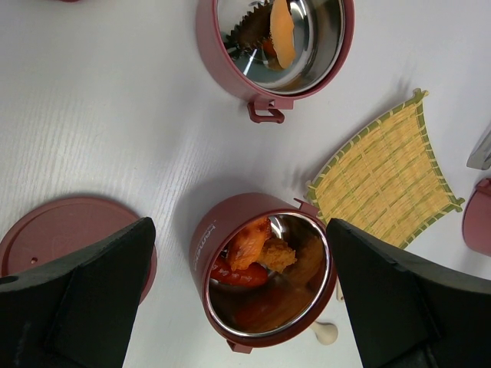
Query: In this wrist-cam shot, is the red disc lid near column 62, row 226 on the left or the right side of the fingers?
Result: left
Query: remaining fingertip advance to the red disc lid near column 62, row 226 (inches)? Leave out the unit.
Result: 3.0
